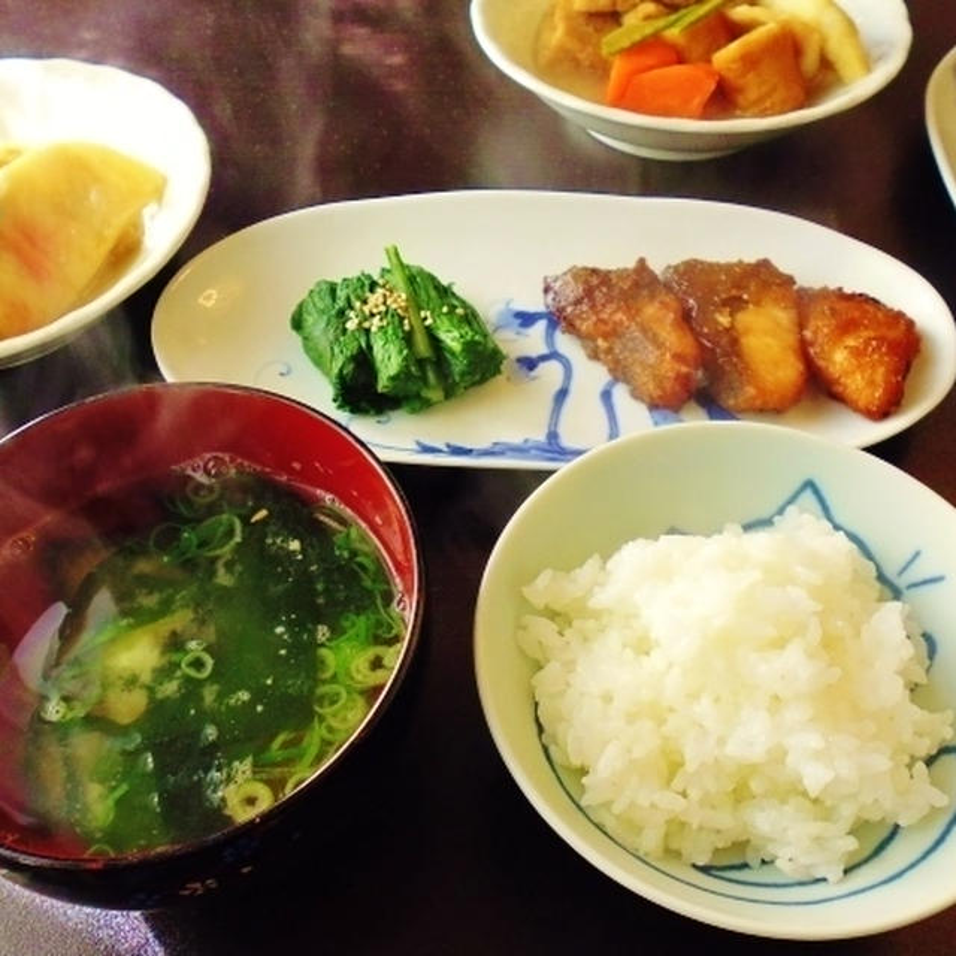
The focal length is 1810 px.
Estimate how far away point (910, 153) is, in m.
0.570
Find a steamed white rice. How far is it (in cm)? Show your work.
Location: (737, 693)
Edges: (519, 631), (934, 750)
Size in the image = √((934 - 519)² + (750 - 631)²) = 432 px
Physical size ≈ 9.7 cm
Distance from the camera = focal length · physical size / size in the image = 1810 · 9.7 / 432 = 40.6 cm
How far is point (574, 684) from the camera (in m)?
0.412
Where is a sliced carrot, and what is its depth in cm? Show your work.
Location: (671, 90)
Edges: (622, 99), (717, 81)
Size in the image = √((717 - 622)² + (99 - 81)²) = 97 px
Physical size ≈ 3.0 cm
Distance from the camera = focal length · physical size / size in the image = 1810 · 3.0 / 97 = 56.0 cm
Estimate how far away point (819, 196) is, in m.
0.555
